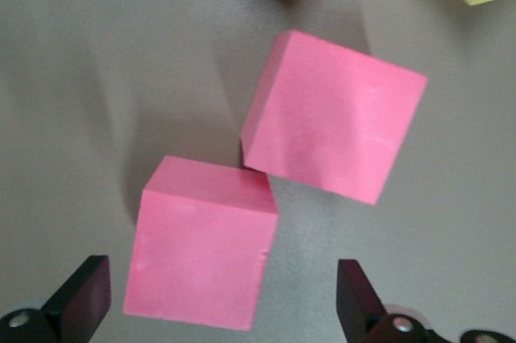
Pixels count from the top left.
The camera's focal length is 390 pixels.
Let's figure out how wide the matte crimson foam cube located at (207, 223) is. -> Approximately 5.8 centimeters.
